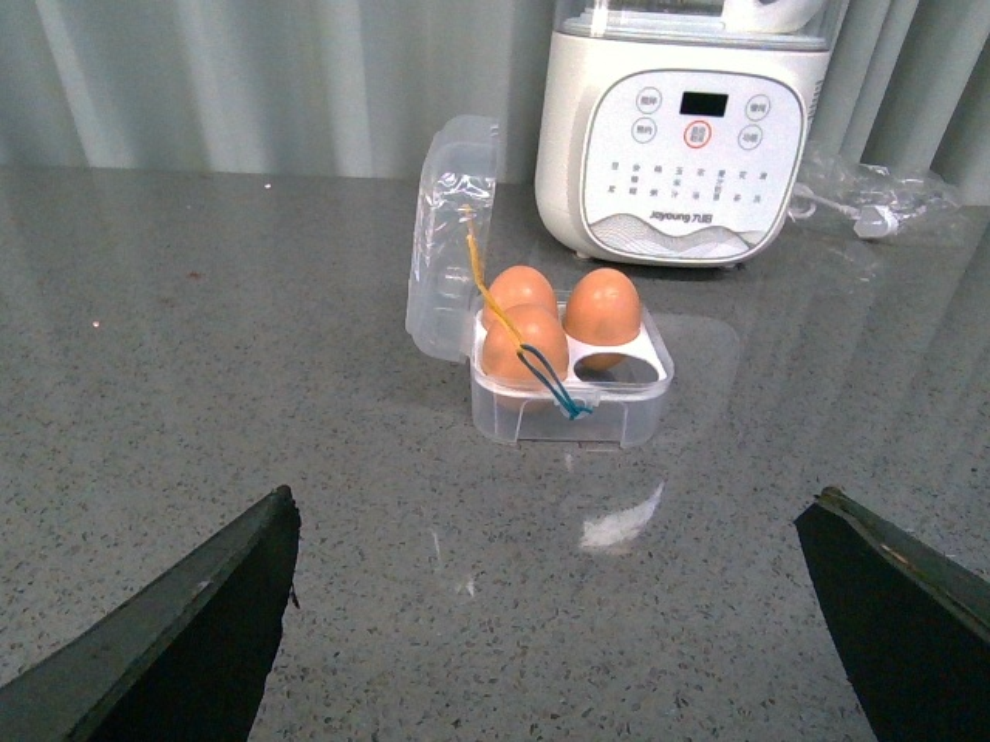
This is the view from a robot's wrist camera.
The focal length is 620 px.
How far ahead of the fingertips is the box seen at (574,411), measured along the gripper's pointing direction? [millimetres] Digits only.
168
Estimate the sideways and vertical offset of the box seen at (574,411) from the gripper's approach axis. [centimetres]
2.9 right and 9.0 down
